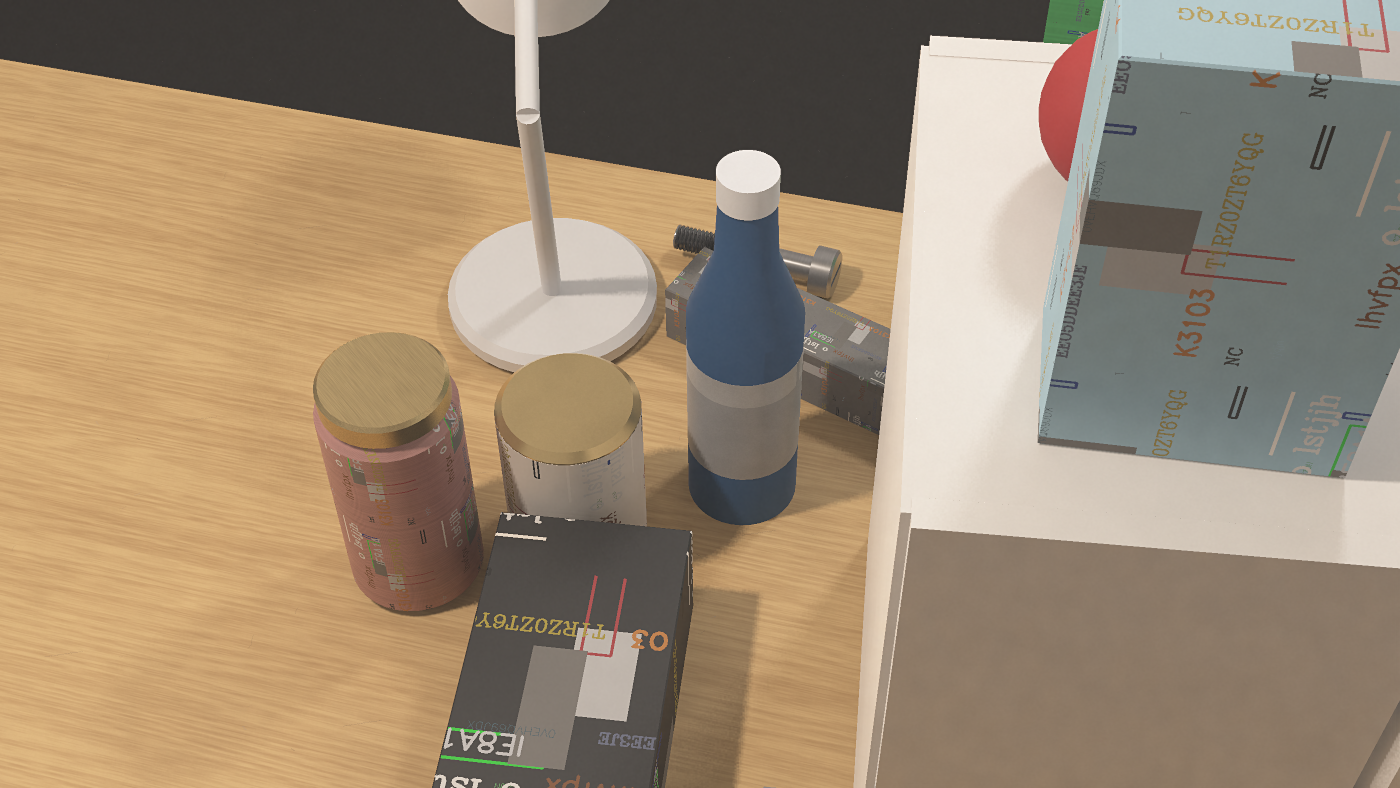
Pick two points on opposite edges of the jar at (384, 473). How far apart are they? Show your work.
Actual size: about 6.8 cm
Opposite edges: (329, 483), (468, 460)
Apparent size = sqrt((468 - 329)^2 + (483 - 460)^2) = 141 px
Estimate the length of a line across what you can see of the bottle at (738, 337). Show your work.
Actual size: about 5.8 cm
Opposite edges: (686, 337), (803, 337)
Apparent size = 803 - 686 = 117 px
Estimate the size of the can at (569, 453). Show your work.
Actual size: about 8.4 cm
Opposite edges: (565, 353), (572, 518)
Apparent size = sqrt((572 - 565)^2 + (518 - 353)^2) = 165 px
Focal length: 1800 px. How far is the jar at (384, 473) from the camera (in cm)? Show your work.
Depth = focal length * actual size / apparent size = 1800 * 6.8 / 141 = 86.8 cm
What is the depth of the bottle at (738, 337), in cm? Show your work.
Depth = focal length * actual size / apparent size = 1800 * 5.8 / 117 = 89.2 cm
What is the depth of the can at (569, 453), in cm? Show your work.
Depth = focal length * actual size / apparent size = 1800 * 8.4 / 165 = 91.6 cm
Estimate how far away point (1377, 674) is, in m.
0.602
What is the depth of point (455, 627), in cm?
94.6
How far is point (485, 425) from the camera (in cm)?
103.7
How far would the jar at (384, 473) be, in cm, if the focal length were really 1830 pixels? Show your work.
Depth = focal length * actual size / apparent size = 1830 * 6.8 / 141 = 88.3 cm
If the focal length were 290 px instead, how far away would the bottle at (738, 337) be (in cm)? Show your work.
Depth = focal length * actual size / apparent size = 290 * 5.8 / 117 = 14.4 cm
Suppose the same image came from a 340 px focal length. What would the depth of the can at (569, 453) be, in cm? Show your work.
Depth = focal length * actual size / apparent size = 340 * 8.4 / 165 = 17.3 cm
